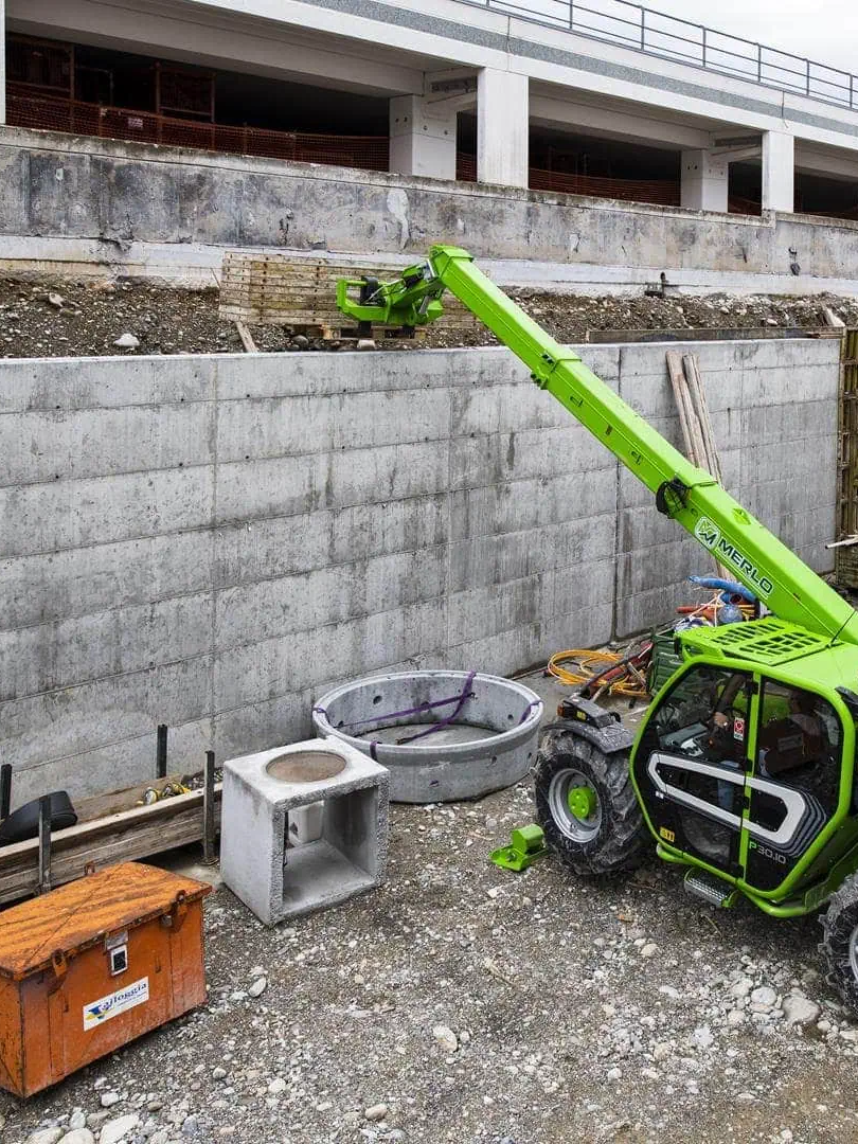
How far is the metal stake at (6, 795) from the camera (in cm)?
755.9
